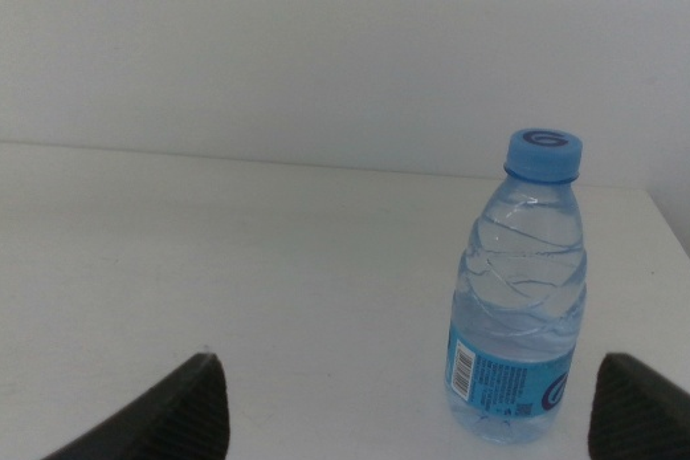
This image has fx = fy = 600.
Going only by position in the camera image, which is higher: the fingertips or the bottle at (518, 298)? the bottle at (518, 298)
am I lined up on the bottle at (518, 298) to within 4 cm no
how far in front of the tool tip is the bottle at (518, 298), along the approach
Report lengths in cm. 14.2 cm
